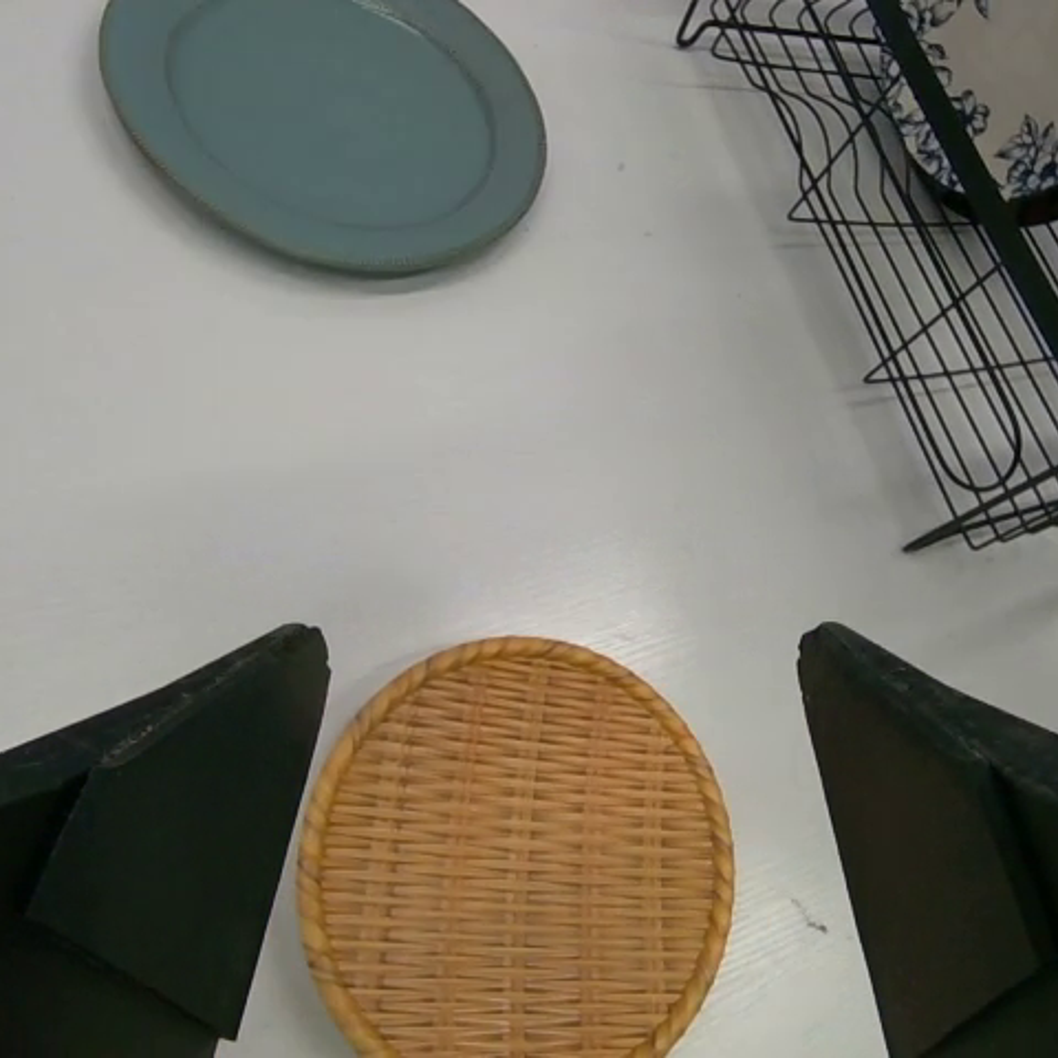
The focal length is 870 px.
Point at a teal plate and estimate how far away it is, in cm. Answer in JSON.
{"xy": [358, 133], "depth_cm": 44.5}
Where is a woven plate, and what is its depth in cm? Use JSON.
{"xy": [514, 880], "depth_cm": 33.7}
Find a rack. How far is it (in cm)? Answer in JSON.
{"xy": [1010, 351], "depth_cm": 61.1}
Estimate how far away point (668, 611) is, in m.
0.420
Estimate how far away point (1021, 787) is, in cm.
7.7
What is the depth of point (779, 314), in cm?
53.0
